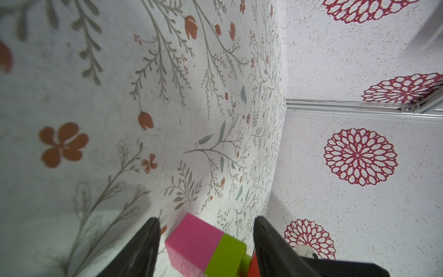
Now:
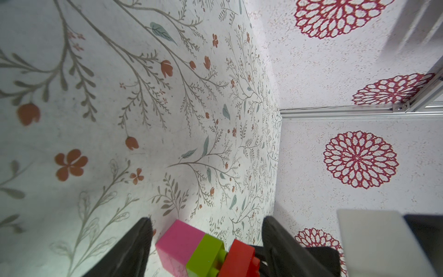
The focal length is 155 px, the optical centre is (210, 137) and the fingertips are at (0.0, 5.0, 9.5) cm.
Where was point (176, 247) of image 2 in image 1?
[190, 246]
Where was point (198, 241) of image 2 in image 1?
[217, 241]
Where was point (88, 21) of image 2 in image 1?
out of view
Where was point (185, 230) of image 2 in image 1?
[200, 228]
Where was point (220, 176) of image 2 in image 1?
[231, 166]
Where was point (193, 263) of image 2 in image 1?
[211, 268]
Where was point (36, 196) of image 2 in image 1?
[13, 188]
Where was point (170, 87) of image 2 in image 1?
[193, 54]
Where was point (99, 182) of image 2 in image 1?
[103, 170]
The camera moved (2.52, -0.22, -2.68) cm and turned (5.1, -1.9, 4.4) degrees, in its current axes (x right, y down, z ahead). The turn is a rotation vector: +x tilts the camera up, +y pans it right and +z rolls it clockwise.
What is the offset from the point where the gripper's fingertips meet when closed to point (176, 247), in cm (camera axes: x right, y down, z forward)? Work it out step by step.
In image 1: (190, 246)
Lens distortion: small
Without the rotation = (190, 246) rotated by (-5.1, 1.9, -4.4) degrees = (203, 269)
Disparity in x = 203 - 176 = 27 px
Pixels from centre = 203 - 210 = -7 px
Depth = (focal length × move right - pixels from centre × move ahead) / disparity = (155 × 2.52 - (-7) × (-2.68)) / 27 = (390.6 - 18.76) / 27 = 371.84 / 27 = 13.8 cm
Right of the camera ≈ -3.0 cm
Down from the camera ≈ 9.2 cm
Offset = (right, down, depth) - fingertips = (-3.0, 9.2, 13.8) - (0.0, 5.0, 9.5) = (-3.0, 4.2, 4.3) cm
Between the fingers? no
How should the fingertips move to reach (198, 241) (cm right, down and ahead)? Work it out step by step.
In image 1: (217, 241)
Lens distortion: small
Without the rotation = (217, 241) rotated by (-5.1, 1.9, -4.4) degrees = (232, 262)
Disparity in x = 232 - 198 = 34 px
Pixels from centre = 232 - 210 = 22 px
Depth = (focal length × move right - pixels from centre × move ahead) / disparity = (155 × 2.52 - 22 × (-2.68)) / 34 = (390.6 - (-58.96)) / 34 = 449.56 / 34 = 13.2 cm
Right of the camera ≈ -1.0 cm
Down from the camera ≈ 8.3 cm
Offset = (right, down, depth) - fingertips = (-1.0, 8.3, 13.2) - (0.0, 5.0, 9.5) = (-1.0, 3.3, 3.7) cm
Between the fingers? no
